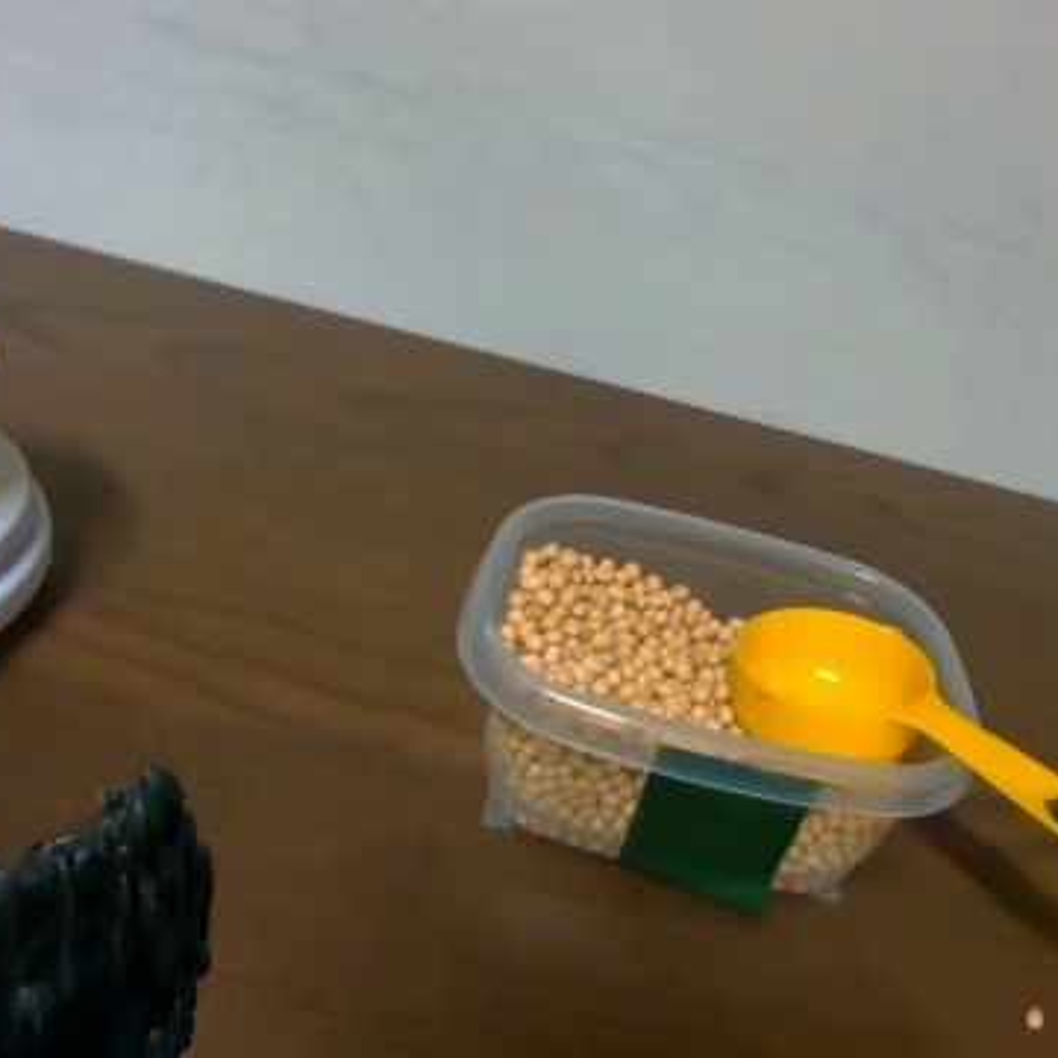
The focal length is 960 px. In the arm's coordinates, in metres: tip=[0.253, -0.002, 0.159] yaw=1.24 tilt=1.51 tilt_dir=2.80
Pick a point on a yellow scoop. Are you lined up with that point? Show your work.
Yellow scoop: pixel (833, 677)
Going straight down, the gripper lands: below the picture
Error right in the picture ≈ 0.082 m
Error up in the picture ≈ 0.189 m
Picture right, in the arm's axes = (cos(yaw), sin(yaw)) = (cos(1.24), sin(1.24)) = (0.325, 0.946)
Picture up, in the arm's axes = (-sin(yaw), cos(yaw)) = (-0.946, 0.325)
Move = error right × picture right + error up × picture up = 0.082 × (0.325, 0.946) + 0.189 × (-0.946, 0.325) = (-0.152, 0.139) m
Goal = tip + move = (0.253, -0.002) + (-0.152, 0.139) = (0.101, 0.137) m
Length of the move = √((-0.152)² + 0.139²) = 0.206 m
Lined up (within 0.02 m)? 0.206 ≥ 0.02, so no
